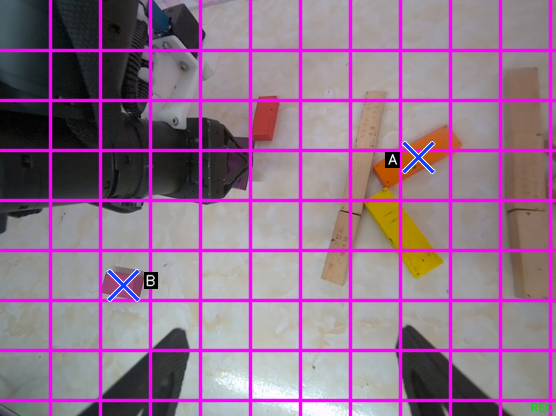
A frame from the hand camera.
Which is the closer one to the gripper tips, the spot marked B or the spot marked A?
The answer is the spot marked A.

